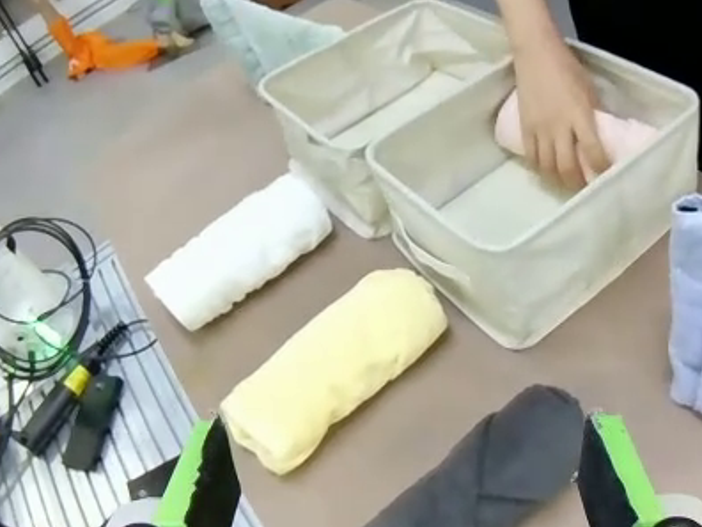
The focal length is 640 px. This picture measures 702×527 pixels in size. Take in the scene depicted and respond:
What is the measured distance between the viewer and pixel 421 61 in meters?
0.88

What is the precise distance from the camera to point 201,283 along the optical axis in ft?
2.25

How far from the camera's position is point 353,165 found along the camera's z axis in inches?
26.10

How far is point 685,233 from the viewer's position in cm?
41.0

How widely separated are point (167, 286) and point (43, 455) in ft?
1.39

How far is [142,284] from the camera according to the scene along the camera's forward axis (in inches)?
32.27

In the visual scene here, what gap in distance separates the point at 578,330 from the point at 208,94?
76.7 cm

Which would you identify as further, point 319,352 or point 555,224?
point 319,352

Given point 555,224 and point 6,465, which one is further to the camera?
point 6,465

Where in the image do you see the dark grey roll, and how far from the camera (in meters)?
(475, 494), 0.447 meters

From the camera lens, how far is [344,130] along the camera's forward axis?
879 mm

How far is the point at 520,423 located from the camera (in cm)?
47.3

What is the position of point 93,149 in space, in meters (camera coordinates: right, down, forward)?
(-1.253, -0.533, 2.917)

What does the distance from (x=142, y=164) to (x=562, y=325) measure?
0.71 metres

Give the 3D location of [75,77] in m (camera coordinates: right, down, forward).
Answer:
(-1.700, -1.108, 3.580)

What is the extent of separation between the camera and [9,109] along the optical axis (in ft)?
12.04

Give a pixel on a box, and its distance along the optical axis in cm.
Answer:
(335, 174), 71.4 cm

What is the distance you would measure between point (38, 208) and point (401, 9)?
243.5cm

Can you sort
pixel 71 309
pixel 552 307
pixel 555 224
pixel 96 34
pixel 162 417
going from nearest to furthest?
pixel 555 224, pixel 552 307, pixel 162 417, pixel 71 309, pixel 96 34
